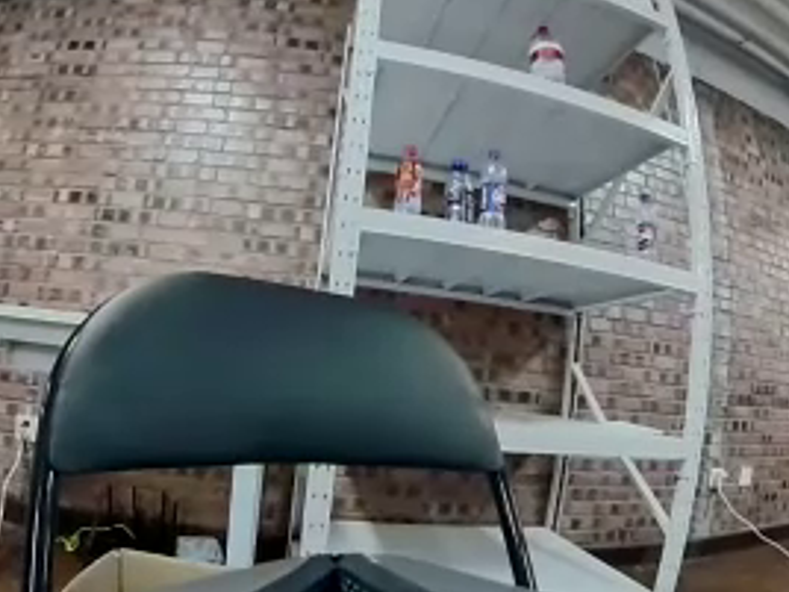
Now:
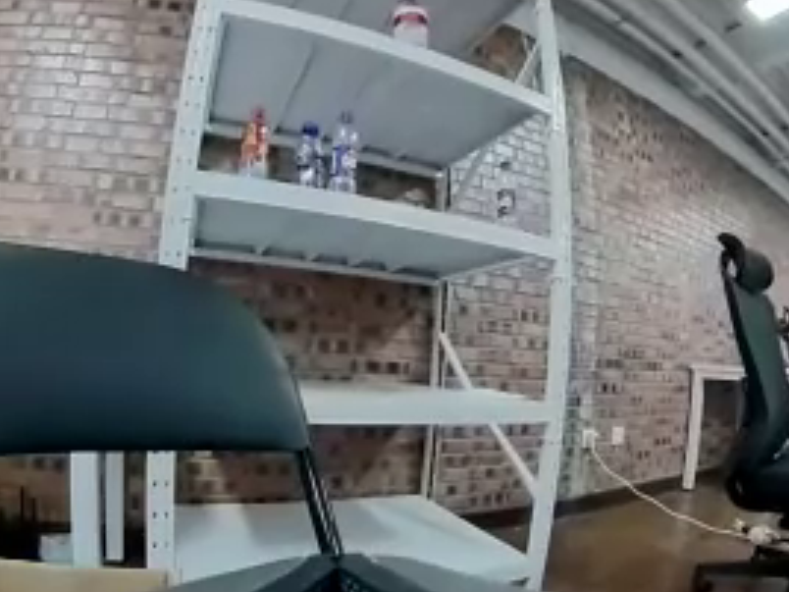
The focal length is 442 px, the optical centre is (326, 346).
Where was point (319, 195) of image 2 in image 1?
[465, 229]
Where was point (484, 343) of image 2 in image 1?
[616, 375]
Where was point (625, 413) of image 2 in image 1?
[754, 453]
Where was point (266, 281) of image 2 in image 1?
[405, 308]
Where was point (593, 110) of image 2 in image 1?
[720, 133]
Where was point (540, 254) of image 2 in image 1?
[677, 287]
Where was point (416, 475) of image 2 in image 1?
[542, 506]
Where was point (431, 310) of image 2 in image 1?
[564, 341]
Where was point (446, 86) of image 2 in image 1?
[582, 120]
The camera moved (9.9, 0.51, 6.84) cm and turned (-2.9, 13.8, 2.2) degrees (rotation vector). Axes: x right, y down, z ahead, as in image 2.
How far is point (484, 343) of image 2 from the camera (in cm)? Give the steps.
Same point in image 1: (616, 375)
Lens distortion: too large to triangulate
Depth by eye ≈ 176.4 cm
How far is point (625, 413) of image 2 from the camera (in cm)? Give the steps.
Same point in image 1: (754, 453)
Lens distortion: too large to triangulate
Depth by eye ≈ 209.6 cm
